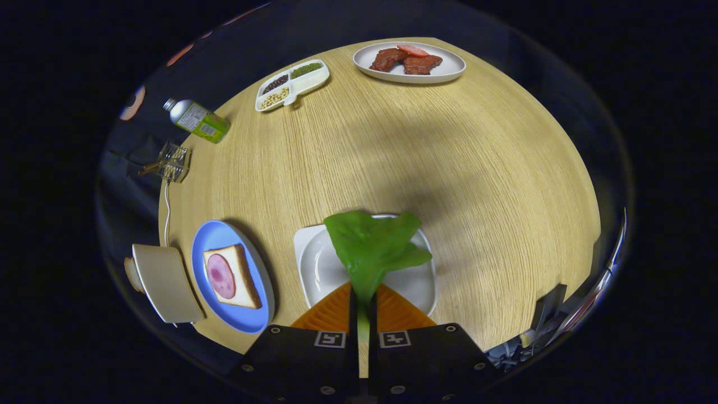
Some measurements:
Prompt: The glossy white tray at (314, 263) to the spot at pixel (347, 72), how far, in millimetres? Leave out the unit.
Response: 370

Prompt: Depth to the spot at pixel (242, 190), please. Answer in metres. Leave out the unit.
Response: 0.249

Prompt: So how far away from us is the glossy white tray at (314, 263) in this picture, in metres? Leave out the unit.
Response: 0.197

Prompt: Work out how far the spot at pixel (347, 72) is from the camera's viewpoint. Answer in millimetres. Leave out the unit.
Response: 250

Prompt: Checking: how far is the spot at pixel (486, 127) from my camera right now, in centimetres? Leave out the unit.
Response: 18.3

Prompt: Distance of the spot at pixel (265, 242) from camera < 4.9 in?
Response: No

